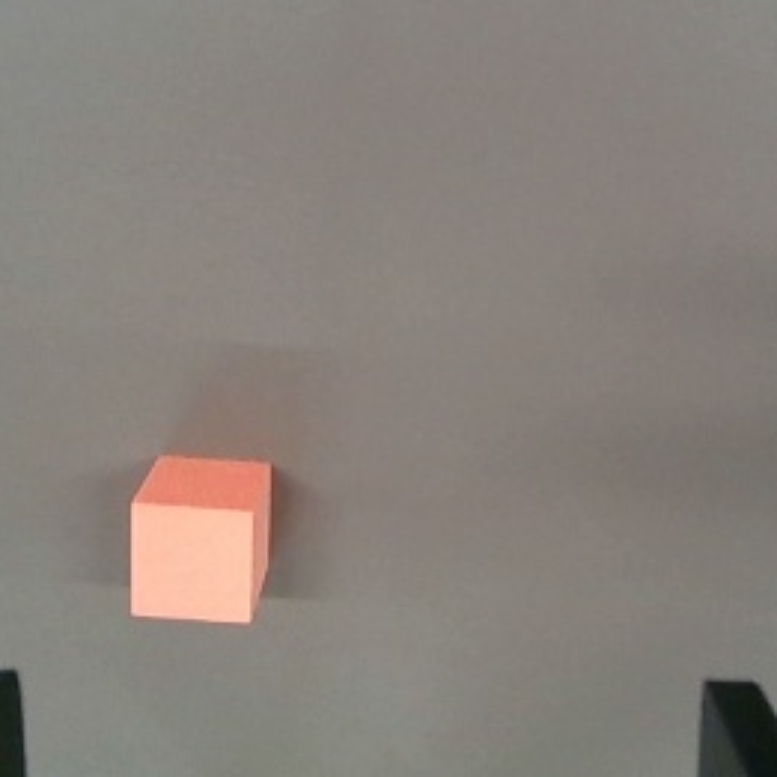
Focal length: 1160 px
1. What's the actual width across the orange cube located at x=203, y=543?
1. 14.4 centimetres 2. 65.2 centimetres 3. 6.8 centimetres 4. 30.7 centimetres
3.
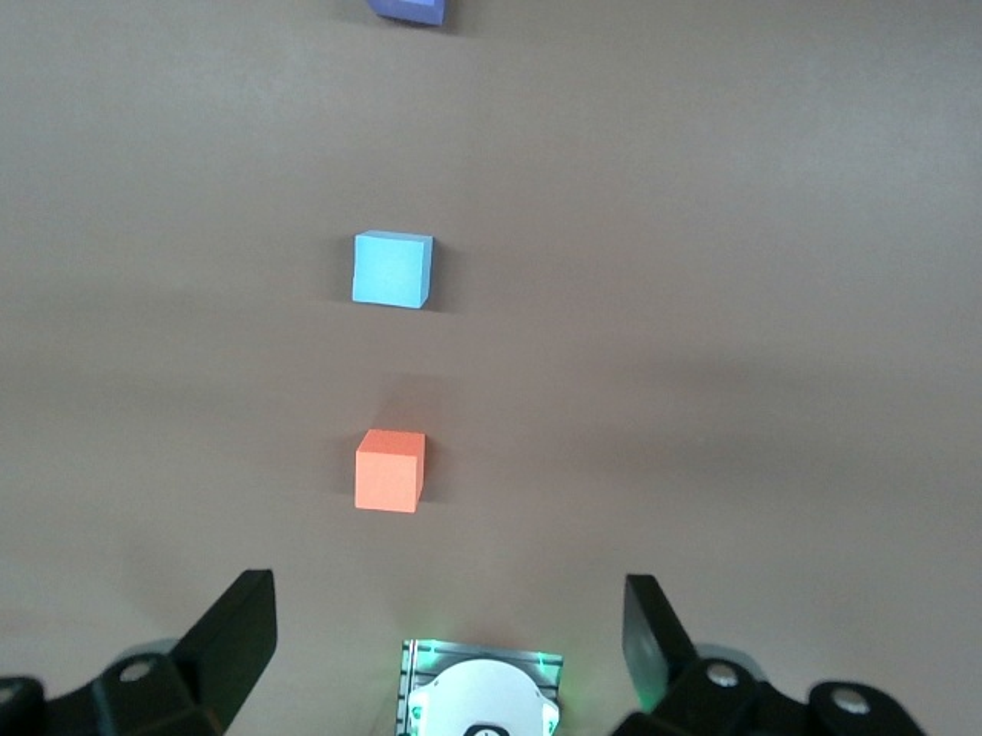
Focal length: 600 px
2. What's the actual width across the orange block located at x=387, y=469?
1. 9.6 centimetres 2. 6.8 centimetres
2.
